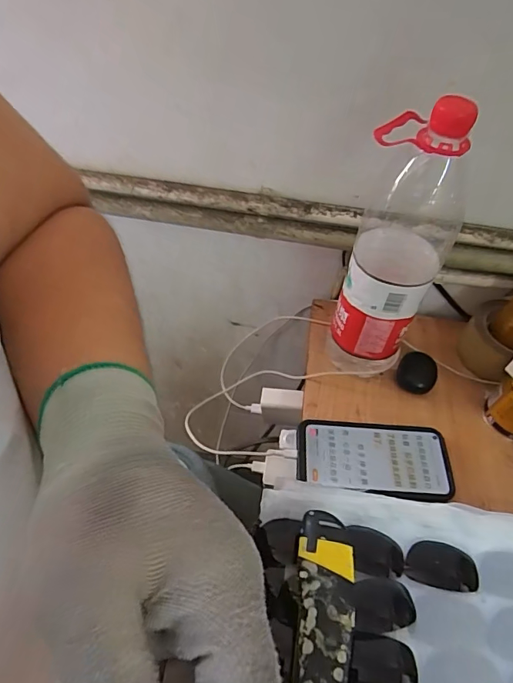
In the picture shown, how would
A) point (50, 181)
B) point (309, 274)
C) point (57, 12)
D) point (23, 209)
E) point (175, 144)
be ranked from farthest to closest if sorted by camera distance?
point (309, 274), point (175, 144), point (57, 12), point (50, 181), point (23, 209)

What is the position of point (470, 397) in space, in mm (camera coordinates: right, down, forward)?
(265, 69, 553)

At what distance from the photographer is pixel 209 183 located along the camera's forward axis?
0.549 meters

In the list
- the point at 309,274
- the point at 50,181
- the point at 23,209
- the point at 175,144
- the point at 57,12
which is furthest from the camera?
the point at 309,274

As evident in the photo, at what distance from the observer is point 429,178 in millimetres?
387

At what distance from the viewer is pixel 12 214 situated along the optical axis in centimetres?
24.8

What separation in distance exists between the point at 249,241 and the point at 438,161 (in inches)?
10.83

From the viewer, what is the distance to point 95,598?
0.449 feet

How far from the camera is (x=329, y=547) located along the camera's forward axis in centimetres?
31.9

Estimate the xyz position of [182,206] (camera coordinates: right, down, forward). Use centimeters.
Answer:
(-9.0, -16.5, 54.7)

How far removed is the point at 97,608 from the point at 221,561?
39mm

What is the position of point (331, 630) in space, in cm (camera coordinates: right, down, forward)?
(4.9, 18.7, 29.2)

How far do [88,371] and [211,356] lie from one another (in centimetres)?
60.0

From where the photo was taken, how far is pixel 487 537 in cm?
34.8

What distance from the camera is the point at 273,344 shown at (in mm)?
771

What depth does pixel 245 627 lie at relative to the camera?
142mm

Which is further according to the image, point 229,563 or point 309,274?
point 309,274

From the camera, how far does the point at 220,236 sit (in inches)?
23.68

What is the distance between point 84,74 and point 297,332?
444 millimetres

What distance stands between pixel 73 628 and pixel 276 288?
1.834 ft

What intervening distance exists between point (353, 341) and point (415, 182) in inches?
7.29

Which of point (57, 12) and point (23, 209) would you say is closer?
point (23, 209)
